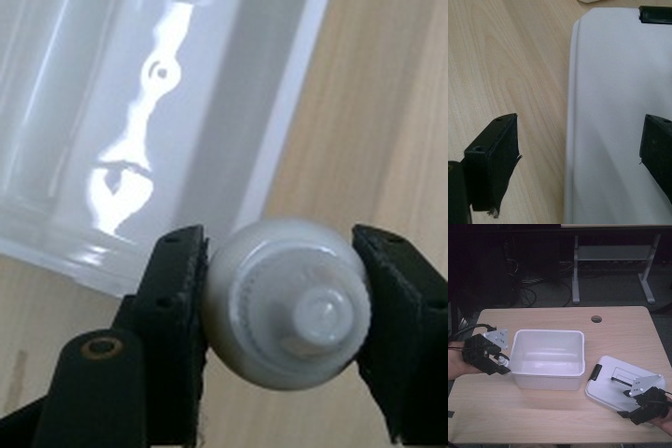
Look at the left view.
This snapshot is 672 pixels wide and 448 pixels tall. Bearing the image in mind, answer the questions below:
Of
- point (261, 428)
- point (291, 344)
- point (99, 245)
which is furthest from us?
point (99, 245)

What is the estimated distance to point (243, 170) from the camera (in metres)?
0.300

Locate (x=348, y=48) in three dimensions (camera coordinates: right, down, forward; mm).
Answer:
(76, -106, 301)

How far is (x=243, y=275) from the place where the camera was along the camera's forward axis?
8.5 centimetres

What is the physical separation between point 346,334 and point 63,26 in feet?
1.009

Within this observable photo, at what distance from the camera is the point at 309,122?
0.299 meters

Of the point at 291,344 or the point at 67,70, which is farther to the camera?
the point at 67,70

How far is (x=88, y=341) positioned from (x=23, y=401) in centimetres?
26.7

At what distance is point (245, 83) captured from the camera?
30.5cm

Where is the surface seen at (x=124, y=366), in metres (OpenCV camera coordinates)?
(-0.013, 0.019, 0.066)

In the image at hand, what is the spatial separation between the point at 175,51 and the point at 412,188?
167 mm

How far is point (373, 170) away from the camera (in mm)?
292

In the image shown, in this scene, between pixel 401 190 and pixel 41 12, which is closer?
pixel 401 190

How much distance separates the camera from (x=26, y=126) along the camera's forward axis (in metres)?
0.317

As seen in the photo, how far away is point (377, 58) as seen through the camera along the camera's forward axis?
299 mm

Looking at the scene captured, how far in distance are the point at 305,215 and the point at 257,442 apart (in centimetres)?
13.5

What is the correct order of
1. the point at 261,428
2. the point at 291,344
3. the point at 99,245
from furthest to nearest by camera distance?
the point at 99,245 → the point at 261,428 → the point at 291,344

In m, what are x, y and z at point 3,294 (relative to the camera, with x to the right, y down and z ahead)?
(-0.136, 0.043, 0.309)

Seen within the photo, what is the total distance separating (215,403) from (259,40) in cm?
22.1

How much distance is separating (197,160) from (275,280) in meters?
0.228

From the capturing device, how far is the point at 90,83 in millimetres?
316

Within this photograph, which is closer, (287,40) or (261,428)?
(261,428)

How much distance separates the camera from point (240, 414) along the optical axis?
0.286 metres
